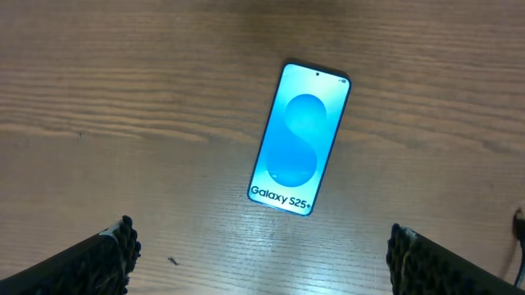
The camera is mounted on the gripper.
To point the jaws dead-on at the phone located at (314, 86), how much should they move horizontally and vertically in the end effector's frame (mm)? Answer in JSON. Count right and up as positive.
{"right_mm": 53, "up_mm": 7}
